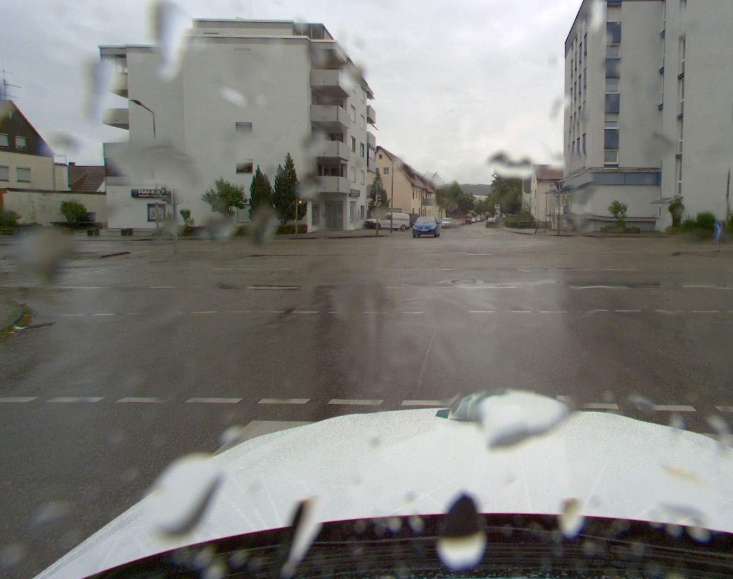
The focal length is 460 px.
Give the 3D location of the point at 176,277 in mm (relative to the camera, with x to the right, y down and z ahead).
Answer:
(-5815, -490, 16519)

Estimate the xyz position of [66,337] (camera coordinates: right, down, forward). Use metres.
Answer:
(-4.63, 0.68, 8.81)

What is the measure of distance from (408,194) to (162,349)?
60134 mm

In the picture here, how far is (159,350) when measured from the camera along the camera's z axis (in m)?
7.21

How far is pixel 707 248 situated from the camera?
1869 centimetres

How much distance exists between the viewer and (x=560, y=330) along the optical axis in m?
7.03

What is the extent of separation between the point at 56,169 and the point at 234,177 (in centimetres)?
2168

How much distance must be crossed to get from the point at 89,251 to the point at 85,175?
5864 centimetres

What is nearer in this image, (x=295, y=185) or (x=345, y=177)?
(x=295, y=185)

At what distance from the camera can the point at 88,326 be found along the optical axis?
9817 millimetres

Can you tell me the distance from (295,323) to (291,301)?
250 centimetres

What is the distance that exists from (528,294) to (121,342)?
775cm

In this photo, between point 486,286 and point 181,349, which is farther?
point 486,286

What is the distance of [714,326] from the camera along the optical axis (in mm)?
6401

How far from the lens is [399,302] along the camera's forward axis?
10.2m

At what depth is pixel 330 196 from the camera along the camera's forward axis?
40952 millimetres

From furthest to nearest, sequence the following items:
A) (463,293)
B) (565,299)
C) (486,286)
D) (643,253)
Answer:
(643,253) → (486,286) → (463,293) → (565,299)

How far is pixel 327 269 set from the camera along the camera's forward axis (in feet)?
55.4

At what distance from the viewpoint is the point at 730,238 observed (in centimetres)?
2214

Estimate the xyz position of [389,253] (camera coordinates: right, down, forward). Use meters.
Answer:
(1.17, -1.62, 21.36)

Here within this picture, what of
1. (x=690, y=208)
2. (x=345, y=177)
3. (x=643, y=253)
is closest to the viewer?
(x=643, y=253)

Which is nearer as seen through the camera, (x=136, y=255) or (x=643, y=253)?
(x=643, y=253)

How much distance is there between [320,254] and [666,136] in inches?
1064
